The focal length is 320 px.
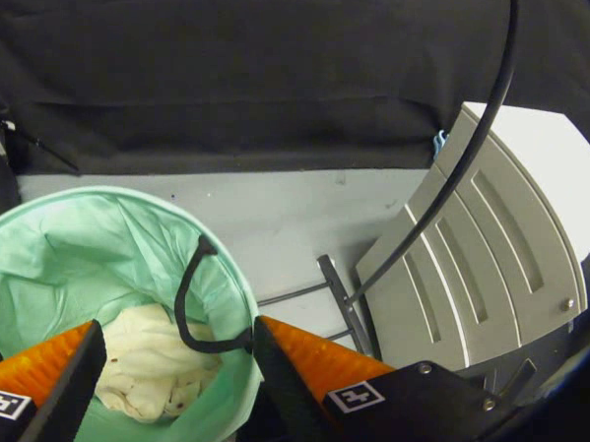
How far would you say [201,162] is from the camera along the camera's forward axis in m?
1.006

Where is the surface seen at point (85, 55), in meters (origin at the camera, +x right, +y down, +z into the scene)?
(-0.498, -0.483, 0.563)

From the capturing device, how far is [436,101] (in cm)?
104.4

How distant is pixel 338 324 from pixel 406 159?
2.555 feet

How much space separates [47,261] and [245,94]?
72.8 centimetres

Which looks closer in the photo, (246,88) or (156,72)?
(156,72)

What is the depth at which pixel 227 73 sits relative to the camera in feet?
2.469

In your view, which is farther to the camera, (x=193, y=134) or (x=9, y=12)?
(x=193, y=134)

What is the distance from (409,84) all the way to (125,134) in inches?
38.33

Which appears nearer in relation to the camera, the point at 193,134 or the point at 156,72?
the point at 156,72

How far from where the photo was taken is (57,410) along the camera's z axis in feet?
0.201

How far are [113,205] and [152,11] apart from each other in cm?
58.0

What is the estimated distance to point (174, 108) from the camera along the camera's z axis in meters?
0.810

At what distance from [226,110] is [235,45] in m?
0.239

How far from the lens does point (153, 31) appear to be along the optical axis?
0.577 m

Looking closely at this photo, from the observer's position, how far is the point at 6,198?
643mm

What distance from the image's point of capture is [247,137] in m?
0.991

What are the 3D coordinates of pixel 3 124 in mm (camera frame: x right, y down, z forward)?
(-841, -318, 591)

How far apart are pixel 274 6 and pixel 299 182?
2.100 ft

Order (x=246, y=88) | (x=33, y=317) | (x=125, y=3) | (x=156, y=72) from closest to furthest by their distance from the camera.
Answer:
(x=33, y=317)
(x=125, y=3)
(x=156, y=72)
(x=246, y=88)

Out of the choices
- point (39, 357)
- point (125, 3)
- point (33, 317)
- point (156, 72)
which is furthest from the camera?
point (156, 72)

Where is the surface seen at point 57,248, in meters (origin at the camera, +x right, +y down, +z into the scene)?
(-0.304, 0.052, 0.328)

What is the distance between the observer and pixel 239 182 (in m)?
1.035
